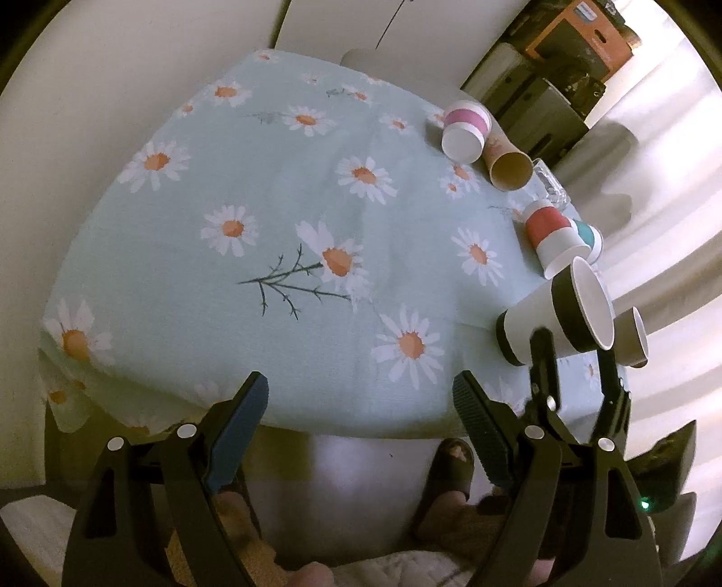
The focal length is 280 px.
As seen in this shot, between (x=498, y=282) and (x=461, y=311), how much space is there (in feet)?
0.232

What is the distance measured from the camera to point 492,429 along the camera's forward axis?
7.7 centimetres

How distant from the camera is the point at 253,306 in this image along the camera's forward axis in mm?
152

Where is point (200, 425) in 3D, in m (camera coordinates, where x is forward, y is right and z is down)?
(0.074, -0.053, 0.040)

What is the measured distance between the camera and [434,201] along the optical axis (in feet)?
0.860

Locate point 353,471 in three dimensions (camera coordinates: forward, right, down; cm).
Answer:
(50.5, -2.0, 35.1)

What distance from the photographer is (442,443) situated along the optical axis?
601 millimetres

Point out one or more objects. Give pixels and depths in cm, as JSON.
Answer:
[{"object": "red-banded cup", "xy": [553, 239], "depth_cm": 27.0}, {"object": "black-banded cup", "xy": [555, 316], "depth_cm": 16.2}, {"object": "pink-banded cup", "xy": [465, 131], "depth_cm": 28.1}, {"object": "desk", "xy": [271, 203], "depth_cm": 18.4}]

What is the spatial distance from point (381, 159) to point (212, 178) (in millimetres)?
165

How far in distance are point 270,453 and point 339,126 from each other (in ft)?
1.787

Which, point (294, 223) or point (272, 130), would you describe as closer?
point (294, 223)

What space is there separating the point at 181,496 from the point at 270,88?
1.228 feet

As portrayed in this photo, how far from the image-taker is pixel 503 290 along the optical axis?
251 mm

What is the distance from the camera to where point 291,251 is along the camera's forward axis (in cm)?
17.6

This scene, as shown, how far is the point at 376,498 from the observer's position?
0.494 meters

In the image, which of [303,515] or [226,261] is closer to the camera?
[226,261]

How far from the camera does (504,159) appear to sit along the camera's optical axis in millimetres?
329

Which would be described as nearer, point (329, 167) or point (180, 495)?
point (180, 495)
